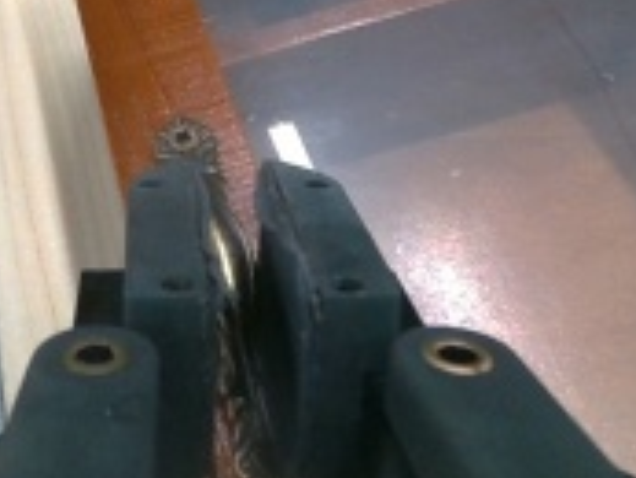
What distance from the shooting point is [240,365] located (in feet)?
0.318

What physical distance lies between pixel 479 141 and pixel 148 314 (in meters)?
0.123

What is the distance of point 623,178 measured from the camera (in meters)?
0.185

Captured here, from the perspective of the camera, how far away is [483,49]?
7.75 inches

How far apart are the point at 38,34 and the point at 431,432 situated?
219 millimetres

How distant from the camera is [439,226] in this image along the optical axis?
17.7cm

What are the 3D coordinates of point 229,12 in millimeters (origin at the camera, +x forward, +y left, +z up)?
(194, 22, 56)

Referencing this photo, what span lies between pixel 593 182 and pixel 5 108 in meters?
0.162

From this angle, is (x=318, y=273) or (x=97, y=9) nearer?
(x=318, y=273)

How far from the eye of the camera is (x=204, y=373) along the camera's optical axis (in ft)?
0.269

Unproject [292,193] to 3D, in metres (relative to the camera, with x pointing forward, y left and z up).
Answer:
(0.104, 0.004, 0.006)

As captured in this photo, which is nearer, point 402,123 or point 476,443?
point 476,443

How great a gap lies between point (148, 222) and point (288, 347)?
2.1 cm

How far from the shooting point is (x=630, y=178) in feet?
0.606

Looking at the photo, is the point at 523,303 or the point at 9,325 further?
the point at 9,325

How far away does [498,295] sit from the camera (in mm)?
170

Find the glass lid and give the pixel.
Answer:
(556,86)

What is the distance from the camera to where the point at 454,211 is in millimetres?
178
